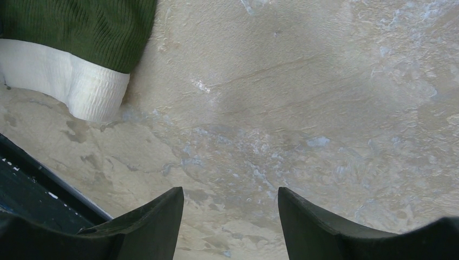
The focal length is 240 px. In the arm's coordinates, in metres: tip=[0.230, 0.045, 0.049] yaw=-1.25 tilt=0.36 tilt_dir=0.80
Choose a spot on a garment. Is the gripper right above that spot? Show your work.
Garment: at (73, 40)
Spot straight below the gripper: (239, 155)
Gap right in the image ~ -0.104 m
Gap up in the image ~ 0.086 m
Image right, in the arm's axes = (cos(yaw), sin(yaw)) = (cos(-1.25), sin(-1.25)) = (0.315, -0.949)
Image up, in the arm's axes = (-sin(yaw), cos(yaw)) = (0.949, 0.315)
Move = gap right * image right + gap up * image up = -0.104 * (0.315, -0.949) + 0.086 * (0.949, 0.315) = (0.049, 0.126) m
New position = tip + move = (0.230, 0.045) + (0.049, 0.126) = (0.279, 0.171) m
Distance to move = sqrt(0.049**2 + 0.126**2) = 0.135 m
Lined up (within 0.02 m)? 0.135 >= 0.02, so no
